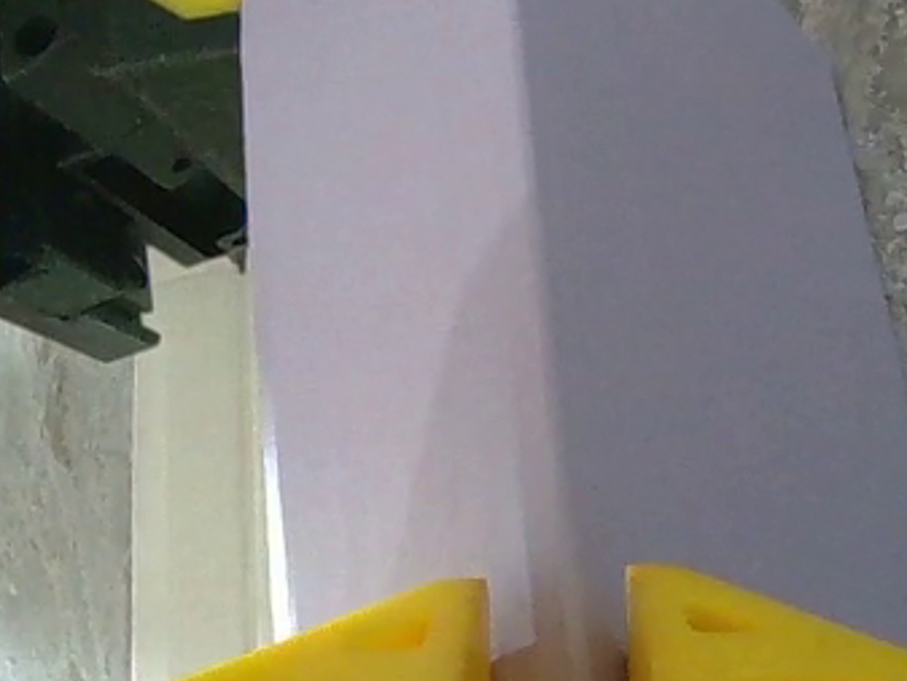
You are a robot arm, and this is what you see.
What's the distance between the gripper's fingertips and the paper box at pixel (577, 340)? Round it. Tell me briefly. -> About 3 centimetres.
